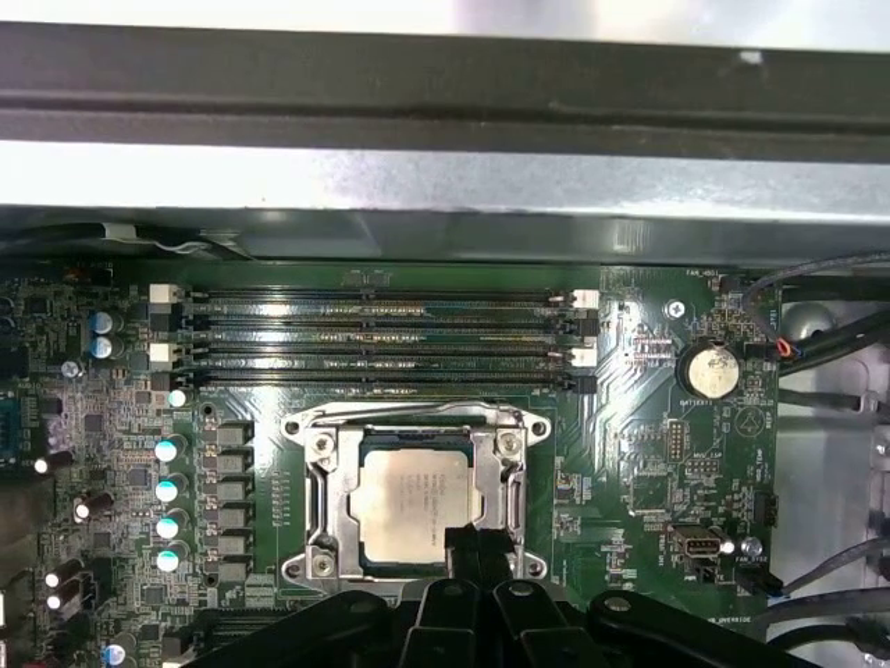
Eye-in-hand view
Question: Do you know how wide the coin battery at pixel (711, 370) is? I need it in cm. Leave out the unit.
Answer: 2.4

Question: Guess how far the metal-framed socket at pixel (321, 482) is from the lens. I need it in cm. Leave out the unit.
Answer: 20.9

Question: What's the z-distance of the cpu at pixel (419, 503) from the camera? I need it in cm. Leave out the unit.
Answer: 20.8

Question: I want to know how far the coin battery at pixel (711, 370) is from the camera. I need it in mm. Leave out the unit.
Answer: 212

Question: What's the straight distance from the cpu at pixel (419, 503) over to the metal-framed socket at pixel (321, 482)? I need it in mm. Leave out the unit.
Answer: 38

